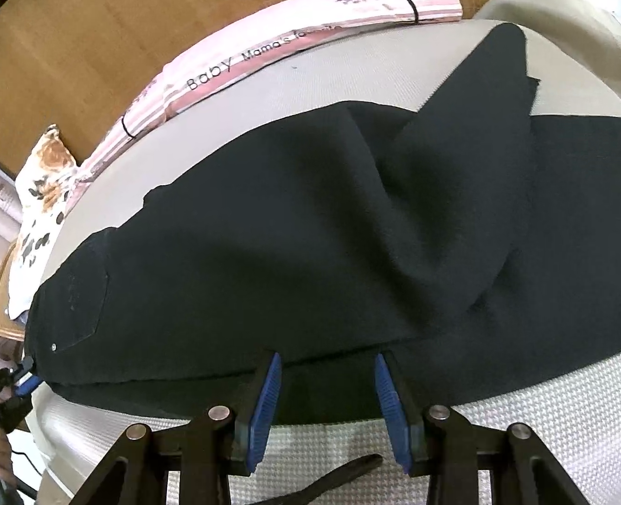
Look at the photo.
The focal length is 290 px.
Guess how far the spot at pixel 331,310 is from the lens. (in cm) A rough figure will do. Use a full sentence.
The distance from the camera to the spot at pixel 331,310 is 14 cm.
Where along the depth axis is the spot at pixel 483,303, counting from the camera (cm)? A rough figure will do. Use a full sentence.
The range from the camera to the spot at pixel 483,303 is 12 cm.
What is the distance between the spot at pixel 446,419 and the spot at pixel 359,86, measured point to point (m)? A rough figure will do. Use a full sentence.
A string stretched from the spot at pixel 446,419 to the spot at pixel 359,86 would measure 0.31 m.
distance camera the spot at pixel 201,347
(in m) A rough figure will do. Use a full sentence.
The distance between the lens and the spot at pixel 201,347 is 0.16 m.
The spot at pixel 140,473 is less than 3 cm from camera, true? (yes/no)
No.
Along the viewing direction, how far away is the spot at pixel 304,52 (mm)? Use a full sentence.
The estimated depth of the spot at pixel 304,52 from the camera is 399 mm.
